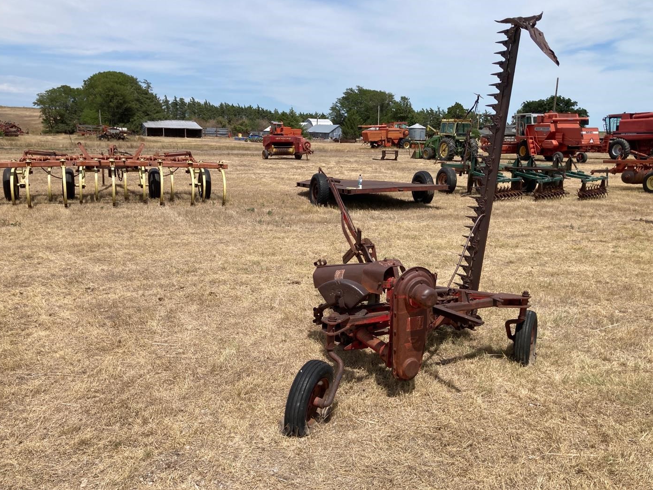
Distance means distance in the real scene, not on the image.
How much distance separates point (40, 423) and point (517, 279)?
4.81m

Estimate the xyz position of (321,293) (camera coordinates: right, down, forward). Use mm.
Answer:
(-33, 338, 3587)

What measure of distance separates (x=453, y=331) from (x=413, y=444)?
5.53ft

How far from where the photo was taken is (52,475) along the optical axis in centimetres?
255

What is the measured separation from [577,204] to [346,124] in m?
56.6

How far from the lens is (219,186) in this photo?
1454cm

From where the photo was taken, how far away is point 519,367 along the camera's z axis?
3.76m

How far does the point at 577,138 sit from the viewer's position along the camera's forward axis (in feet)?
69.0

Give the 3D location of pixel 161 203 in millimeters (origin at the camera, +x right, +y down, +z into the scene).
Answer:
(-3367, -839, 10451)

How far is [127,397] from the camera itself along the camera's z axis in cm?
328

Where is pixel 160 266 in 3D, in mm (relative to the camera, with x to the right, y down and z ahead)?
(-2005, 264, 6184)

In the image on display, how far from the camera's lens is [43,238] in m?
7.38

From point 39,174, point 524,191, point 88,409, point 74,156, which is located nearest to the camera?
point 88,409

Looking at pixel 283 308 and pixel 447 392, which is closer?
pixel 447 392

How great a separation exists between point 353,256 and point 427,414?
67.2 inches

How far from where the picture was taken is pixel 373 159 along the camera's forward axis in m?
25.3

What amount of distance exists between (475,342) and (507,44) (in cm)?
231

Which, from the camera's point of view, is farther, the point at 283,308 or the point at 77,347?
the point at 283,308

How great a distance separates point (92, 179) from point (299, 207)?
7.82m

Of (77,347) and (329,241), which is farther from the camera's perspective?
(329,241)

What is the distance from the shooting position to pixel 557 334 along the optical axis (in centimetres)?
437

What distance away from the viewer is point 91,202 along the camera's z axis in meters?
10.4

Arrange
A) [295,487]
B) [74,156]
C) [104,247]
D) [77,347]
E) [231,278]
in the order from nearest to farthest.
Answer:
[295,487]
[77,347]
[231,278]
[104,247]
[74,156]
